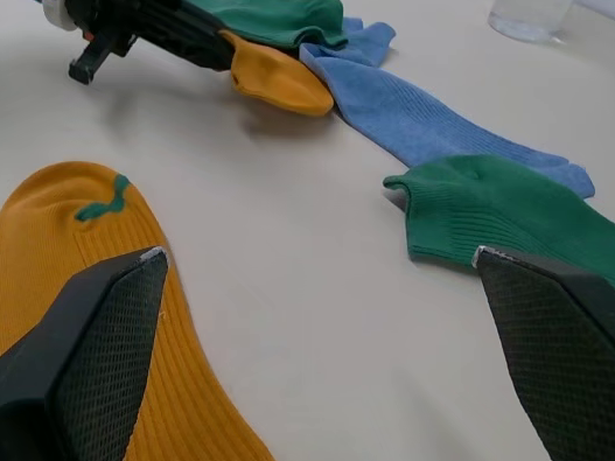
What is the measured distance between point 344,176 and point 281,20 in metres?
0.18

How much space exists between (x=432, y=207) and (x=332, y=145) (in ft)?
0.27

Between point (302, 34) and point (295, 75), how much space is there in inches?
2.48

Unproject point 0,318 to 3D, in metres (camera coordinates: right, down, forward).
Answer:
(-0.122, 0.035, 0.176)

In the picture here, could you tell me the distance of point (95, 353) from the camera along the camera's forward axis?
0.07m

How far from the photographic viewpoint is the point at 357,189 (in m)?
0.27

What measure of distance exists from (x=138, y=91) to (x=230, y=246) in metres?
0.15

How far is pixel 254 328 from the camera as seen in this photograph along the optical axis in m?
0.19

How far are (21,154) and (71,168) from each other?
4.2 cm

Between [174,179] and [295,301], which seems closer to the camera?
[295,301]

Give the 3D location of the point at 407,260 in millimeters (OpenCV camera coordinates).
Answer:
(50, 15, 233)

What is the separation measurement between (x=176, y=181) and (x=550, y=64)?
0.37 metres

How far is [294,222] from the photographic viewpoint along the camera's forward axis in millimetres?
240

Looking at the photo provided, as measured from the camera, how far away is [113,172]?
0.767 ft

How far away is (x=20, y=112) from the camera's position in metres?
0.27

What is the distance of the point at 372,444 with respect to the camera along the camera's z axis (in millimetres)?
169

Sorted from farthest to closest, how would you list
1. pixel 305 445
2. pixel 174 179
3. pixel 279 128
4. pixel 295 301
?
pixel 279 128 → pixel 174 179 → pixel 295 301 → pixel 305 445

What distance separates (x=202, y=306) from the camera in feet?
0.65

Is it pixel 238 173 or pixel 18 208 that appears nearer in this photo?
pixel 18 208

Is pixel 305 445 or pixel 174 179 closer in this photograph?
pixel 305 445

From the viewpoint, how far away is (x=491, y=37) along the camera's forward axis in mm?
452

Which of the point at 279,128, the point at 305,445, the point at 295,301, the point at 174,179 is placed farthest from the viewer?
the point at 279,128

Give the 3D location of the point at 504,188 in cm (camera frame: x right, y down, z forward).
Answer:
(11.0, -2.3, 25.8)
